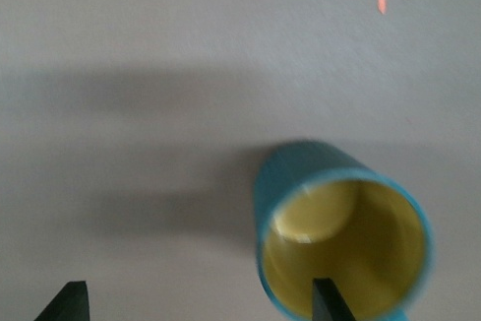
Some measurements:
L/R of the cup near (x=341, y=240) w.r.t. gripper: right
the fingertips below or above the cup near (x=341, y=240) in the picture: below
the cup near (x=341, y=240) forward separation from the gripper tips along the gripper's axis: 3.7in
